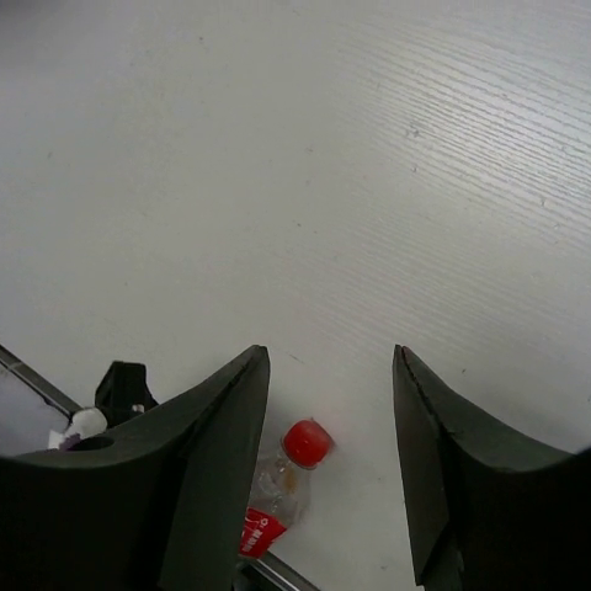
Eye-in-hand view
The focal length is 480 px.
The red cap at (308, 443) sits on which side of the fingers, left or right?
left
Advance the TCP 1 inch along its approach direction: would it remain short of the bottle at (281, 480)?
yes
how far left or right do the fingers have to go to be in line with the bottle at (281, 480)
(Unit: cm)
left by 4.4
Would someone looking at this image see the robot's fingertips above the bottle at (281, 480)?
yes
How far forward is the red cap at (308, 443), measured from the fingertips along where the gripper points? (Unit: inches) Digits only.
2.1
